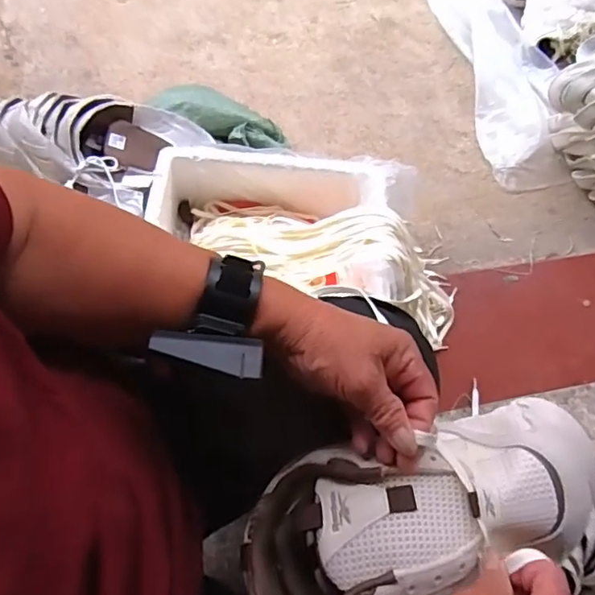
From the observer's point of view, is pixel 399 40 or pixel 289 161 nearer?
pixel 289 161

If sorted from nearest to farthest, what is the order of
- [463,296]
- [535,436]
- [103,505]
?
[103,505] → [535,436] → [463,296]

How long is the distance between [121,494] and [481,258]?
76.2cm

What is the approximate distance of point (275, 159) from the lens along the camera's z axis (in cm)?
78.4

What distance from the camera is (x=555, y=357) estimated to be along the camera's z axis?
2.902ft

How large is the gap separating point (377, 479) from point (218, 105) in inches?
30.54

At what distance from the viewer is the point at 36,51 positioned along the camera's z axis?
3.623 ft

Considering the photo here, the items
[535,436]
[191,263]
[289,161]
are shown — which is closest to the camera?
[191,263]

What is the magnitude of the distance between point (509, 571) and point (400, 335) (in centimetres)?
15.4

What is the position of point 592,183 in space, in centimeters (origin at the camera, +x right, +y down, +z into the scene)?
(56.2, -22.4, 96.7)

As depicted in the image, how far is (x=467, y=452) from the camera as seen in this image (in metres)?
0.406

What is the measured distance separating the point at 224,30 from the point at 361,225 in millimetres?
693

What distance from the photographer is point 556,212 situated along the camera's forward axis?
98.3 cm

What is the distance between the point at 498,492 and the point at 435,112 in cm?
87.3

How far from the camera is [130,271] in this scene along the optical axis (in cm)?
33.7

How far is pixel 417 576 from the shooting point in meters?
0.356

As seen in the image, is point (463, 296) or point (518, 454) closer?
point (518, 454)

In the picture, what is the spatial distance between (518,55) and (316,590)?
1105mm

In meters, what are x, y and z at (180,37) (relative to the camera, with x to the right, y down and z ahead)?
(-0.258, -0.589, 1.133)

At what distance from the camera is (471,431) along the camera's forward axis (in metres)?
0.423

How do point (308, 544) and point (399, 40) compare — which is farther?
point (399, 40)

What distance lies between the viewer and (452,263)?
926mm

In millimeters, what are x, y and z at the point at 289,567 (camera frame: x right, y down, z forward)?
(-3, 180, 404)
